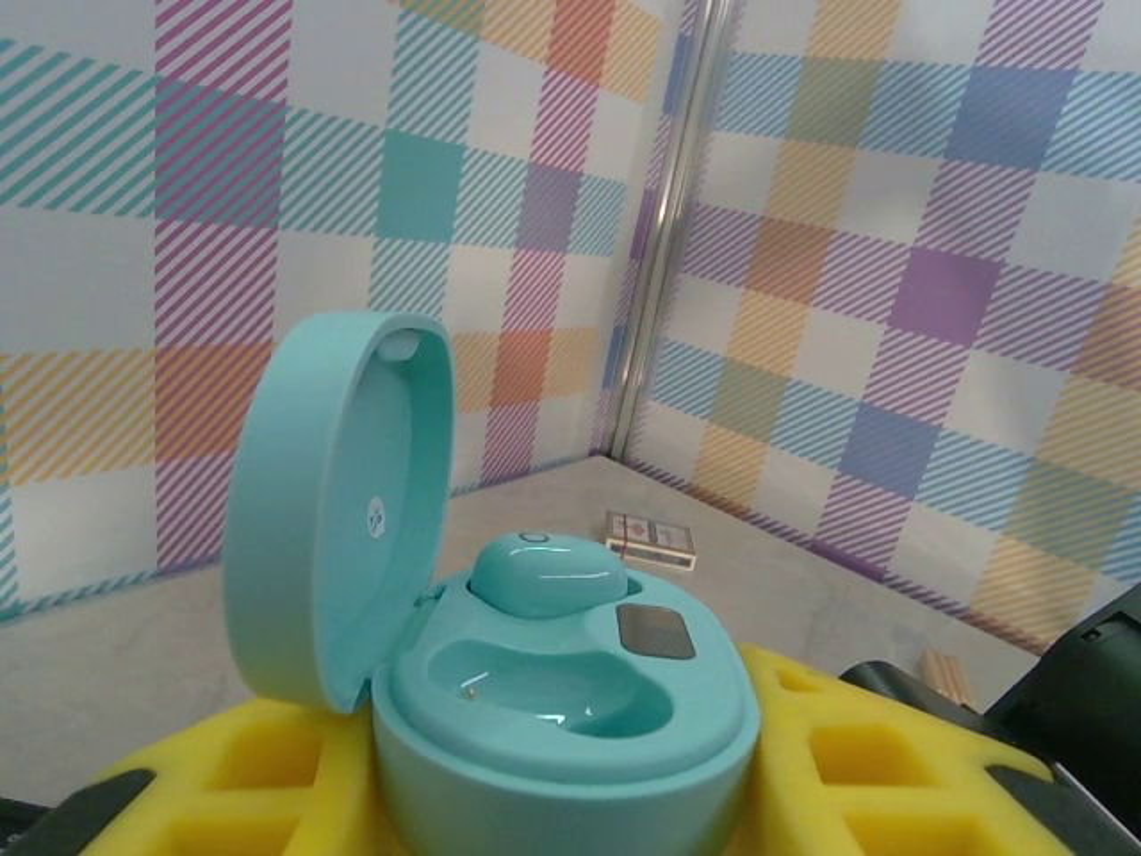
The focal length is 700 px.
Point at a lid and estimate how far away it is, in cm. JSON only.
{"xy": [291, 589], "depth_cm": 5.3}
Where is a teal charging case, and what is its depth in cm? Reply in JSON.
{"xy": [505, 774], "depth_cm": 5.5}
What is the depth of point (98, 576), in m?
0.51
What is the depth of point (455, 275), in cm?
67.9
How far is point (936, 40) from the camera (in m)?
0.70
